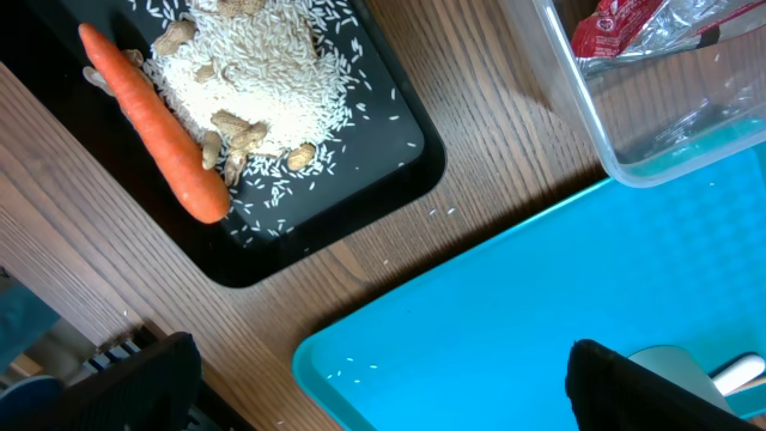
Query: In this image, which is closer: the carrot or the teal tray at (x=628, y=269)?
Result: the carrot
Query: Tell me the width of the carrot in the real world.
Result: 23 millimetres
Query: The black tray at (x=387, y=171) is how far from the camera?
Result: 278 millimetres
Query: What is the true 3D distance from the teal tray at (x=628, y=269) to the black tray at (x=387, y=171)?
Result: 212 millimetres
